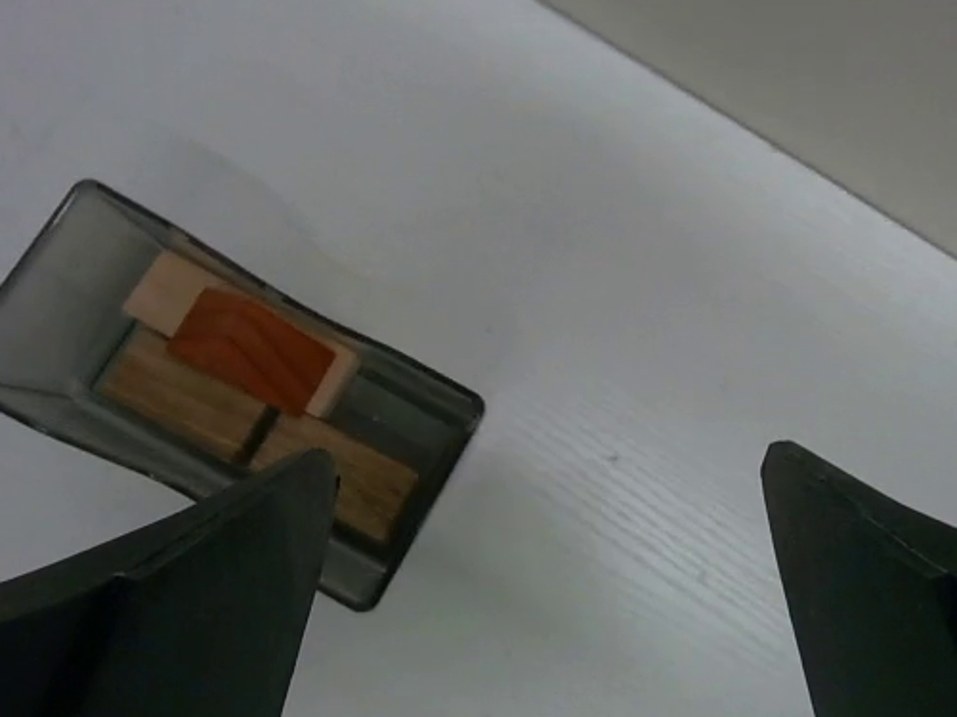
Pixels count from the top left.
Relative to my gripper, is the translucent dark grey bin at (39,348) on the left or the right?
left
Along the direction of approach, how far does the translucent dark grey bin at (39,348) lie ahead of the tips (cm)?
roughly 12.4 cm
